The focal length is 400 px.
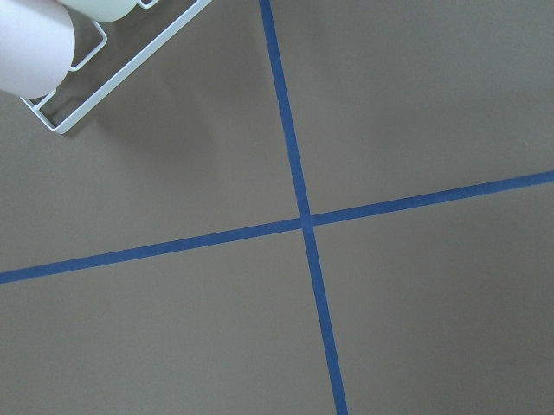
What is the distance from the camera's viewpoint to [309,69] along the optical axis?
36.5cm

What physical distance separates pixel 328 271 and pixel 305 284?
2.3cm

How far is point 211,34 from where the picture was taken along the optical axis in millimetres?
368

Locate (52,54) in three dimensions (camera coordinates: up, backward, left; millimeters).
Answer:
(105, -271, 152)

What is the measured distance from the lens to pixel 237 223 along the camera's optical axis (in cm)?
36.0

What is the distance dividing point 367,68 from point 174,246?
237mm

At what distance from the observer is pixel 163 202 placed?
36.1cm

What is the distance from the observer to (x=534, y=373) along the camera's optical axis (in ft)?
1.148

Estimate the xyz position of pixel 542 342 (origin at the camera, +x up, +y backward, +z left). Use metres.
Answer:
(-0.117, -0.351, -0.232)

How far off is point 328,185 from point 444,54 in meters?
0.160

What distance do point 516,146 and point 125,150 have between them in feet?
1.151

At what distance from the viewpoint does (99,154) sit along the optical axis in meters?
0.364

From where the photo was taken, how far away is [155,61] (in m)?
0.367

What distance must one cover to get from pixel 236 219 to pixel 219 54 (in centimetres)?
15.1

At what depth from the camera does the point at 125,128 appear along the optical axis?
0.365 meters

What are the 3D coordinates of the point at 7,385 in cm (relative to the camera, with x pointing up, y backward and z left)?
(-15.6, -35.5, 24.0)

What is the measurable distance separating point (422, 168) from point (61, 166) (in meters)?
0.325

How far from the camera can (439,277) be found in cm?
35.5
